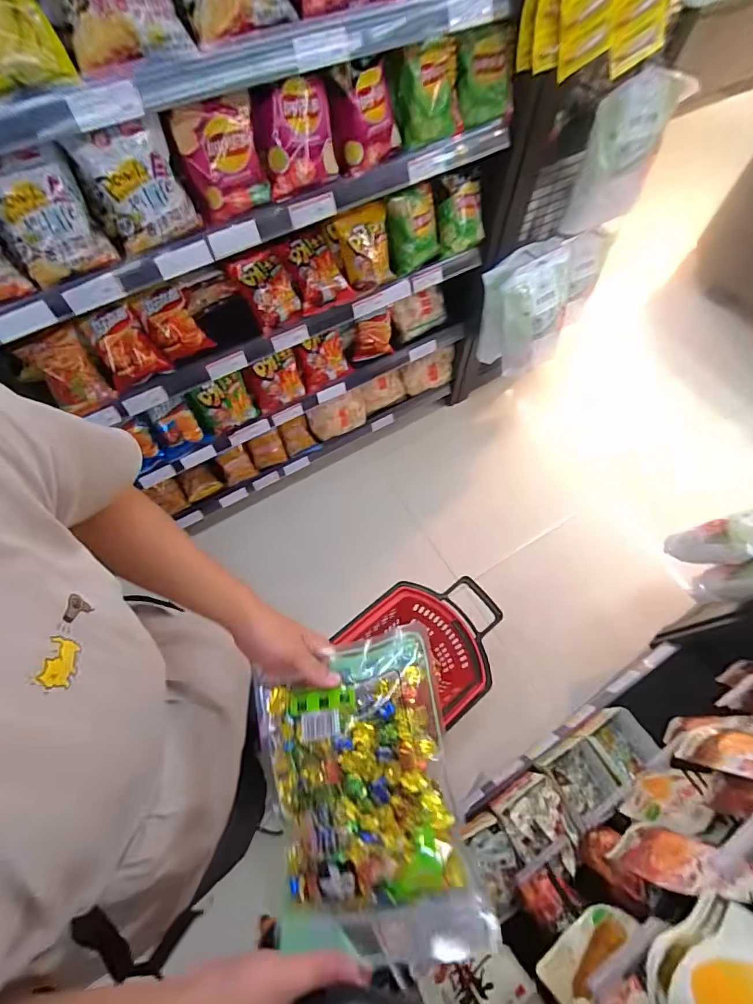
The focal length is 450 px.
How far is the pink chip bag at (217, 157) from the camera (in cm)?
84.3
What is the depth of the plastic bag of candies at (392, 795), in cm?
43.1
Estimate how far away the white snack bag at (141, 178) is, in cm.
79.6
